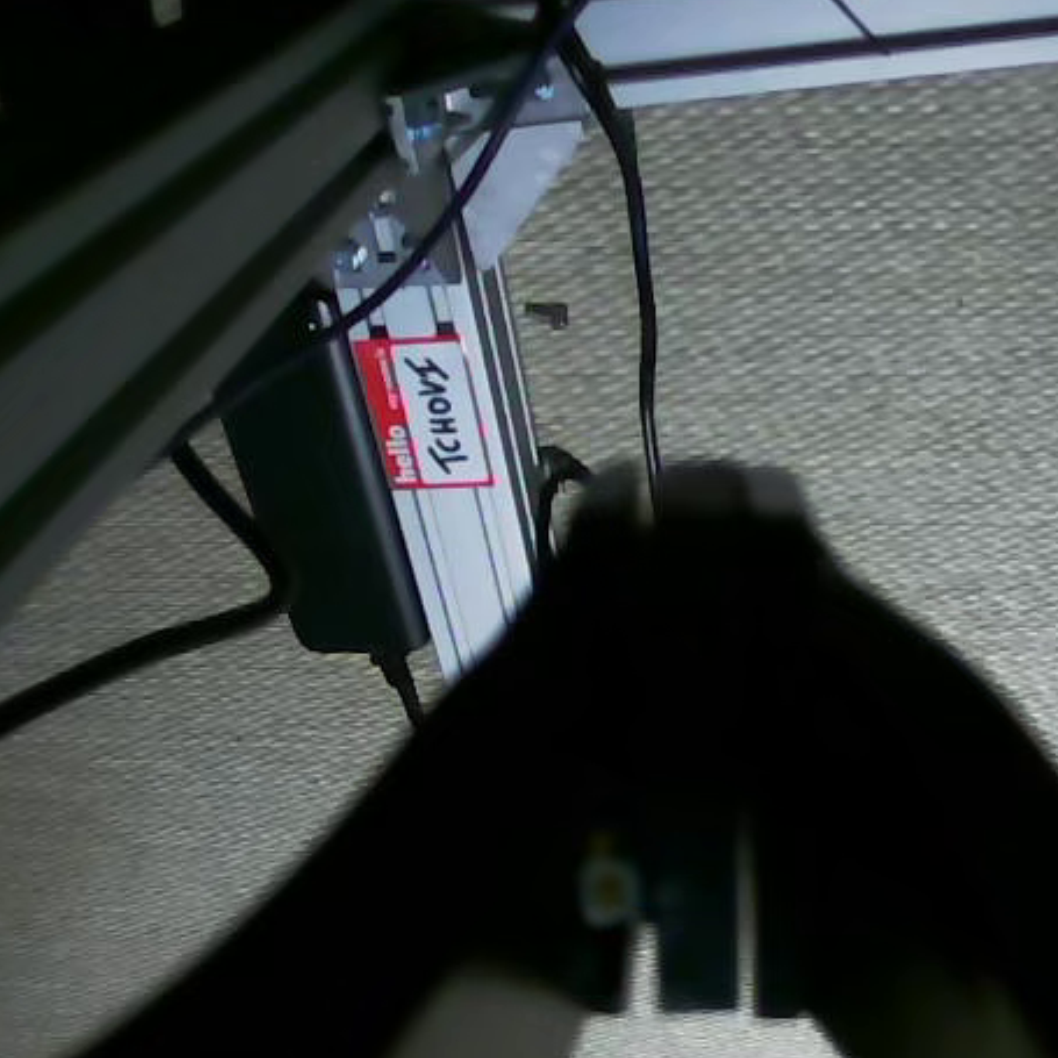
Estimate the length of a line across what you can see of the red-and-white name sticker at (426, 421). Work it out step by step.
Physical span ≈ 6.7 cm
Opposite edges: (409, 339), (440, 487)
Span in pixels = √((440 - 409)² + (487 - 339)²) = 151 px
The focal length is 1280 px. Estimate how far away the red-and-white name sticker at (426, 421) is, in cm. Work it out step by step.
Distance = focal length · physical span / span in pixels = 1280 · 6.7 / 151 = 56.8 cm
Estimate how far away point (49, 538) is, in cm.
25.0
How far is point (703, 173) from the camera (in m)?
0.547
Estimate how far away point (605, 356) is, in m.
0.596
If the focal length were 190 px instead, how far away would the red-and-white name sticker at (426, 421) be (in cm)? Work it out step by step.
Distance = focal length · physical span / span in pixels = 190 · 6.7 / 151 = 8.4 cm
